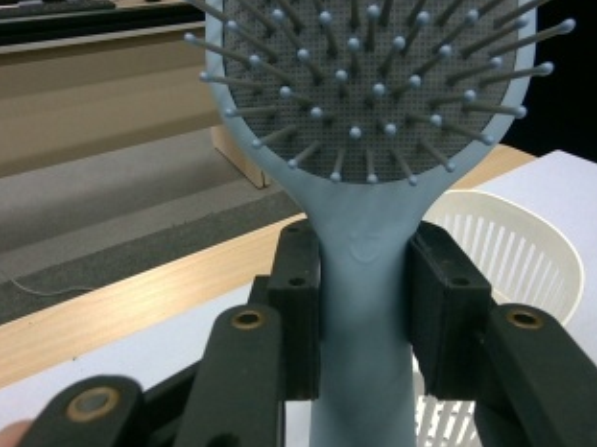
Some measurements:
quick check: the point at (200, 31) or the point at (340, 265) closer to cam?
point at (340, 265)
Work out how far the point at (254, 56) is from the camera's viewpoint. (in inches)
3.1
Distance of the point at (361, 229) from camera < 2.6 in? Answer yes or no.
No.
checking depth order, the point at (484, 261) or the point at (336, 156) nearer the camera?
point at (336, 156)
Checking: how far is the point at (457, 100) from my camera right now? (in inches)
3.1
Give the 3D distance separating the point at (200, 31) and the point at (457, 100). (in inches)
60.4
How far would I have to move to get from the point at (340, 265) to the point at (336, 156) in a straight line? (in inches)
1.0
